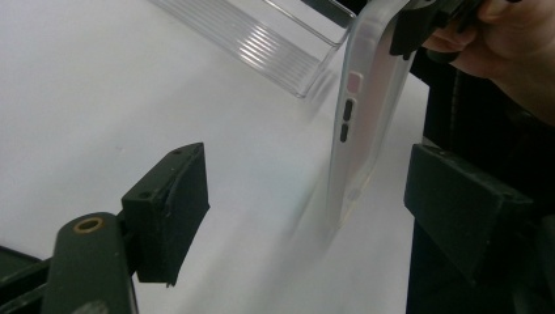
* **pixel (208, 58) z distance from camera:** 30 centimetres
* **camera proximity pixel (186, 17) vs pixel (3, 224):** Pixel (3, 224)
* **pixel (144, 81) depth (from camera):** 25 centimetres
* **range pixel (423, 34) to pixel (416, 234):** 23 centimetres
